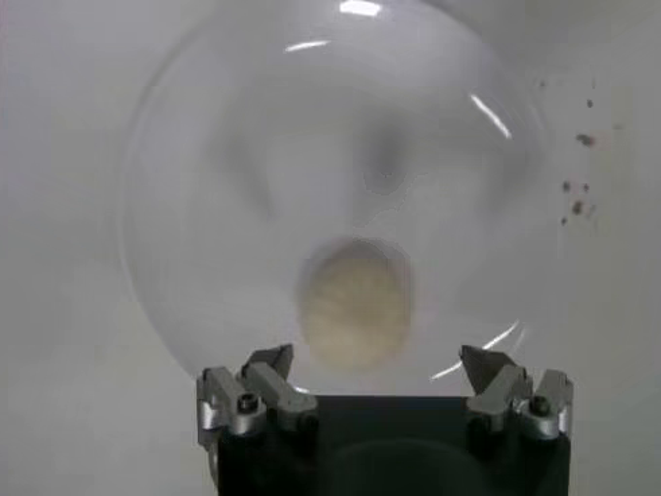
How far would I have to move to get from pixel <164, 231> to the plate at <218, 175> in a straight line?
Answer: 0.055m
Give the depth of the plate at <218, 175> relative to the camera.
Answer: 0.321m
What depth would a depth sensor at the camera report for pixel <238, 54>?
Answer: 0.310m
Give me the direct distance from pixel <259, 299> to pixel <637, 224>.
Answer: 0.316m
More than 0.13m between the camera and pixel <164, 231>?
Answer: yep
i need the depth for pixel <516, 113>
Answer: 0.327m
